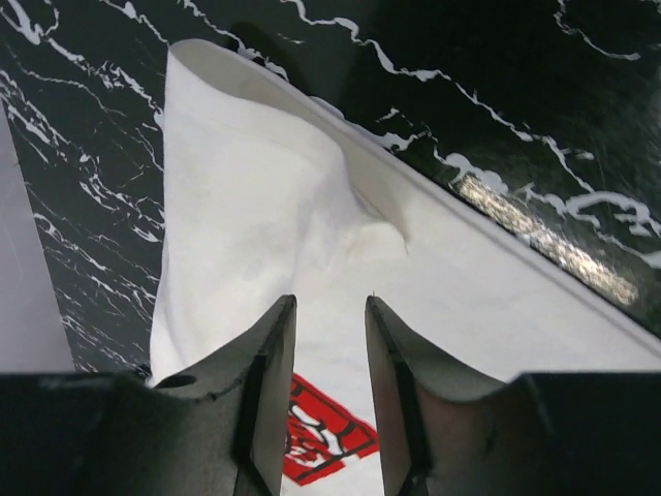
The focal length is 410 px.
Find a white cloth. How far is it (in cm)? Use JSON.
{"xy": [266, 221], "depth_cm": 23.8}
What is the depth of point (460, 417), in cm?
4.6
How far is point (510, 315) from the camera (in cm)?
20.7
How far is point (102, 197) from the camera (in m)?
0.32
